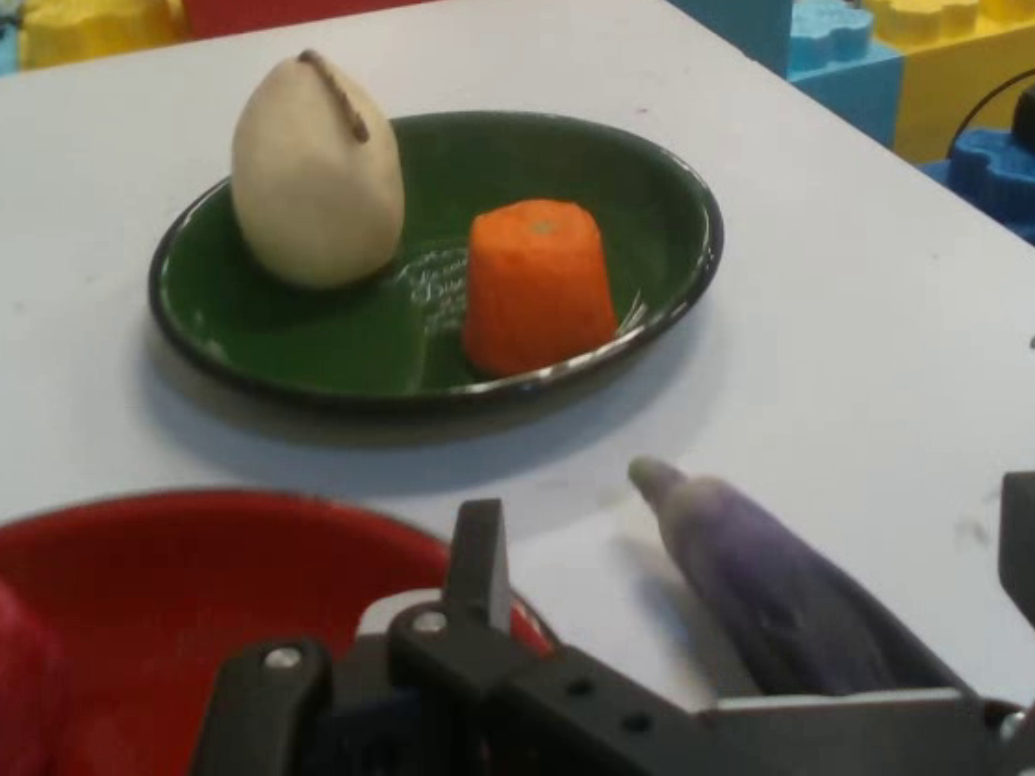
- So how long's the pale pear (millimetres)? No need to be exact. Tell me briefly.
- About 90mm.
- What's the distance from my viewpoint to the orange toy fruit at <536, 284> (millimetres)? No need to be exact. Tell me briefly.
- Around 387mm.
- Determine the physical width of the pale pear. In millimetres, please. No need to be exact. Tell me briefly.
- Approximately 64mm.
